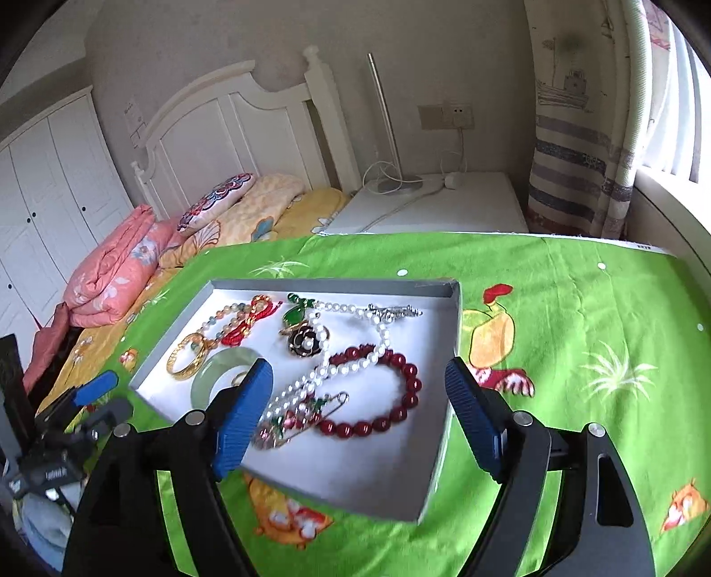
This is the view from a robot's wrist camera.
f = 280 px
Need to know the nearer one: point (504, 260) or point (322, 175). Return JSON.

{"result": "point (504, 260)"}

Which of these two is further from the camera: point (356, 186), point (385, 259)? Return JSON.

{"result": "point (356, 186)"}

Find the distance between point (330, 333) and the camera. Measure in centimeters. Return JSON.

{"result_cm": 23.6}

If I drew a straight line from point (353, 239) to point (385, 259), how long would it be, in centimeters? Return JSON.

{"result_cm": 6.2}

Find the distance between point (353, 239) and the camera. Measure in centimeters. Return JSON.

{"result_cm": 34.6}

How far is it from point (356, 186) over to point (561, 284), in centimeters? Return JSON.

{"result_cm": 88.0}

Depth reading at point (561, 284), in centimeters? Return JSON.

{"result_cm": 20.5}

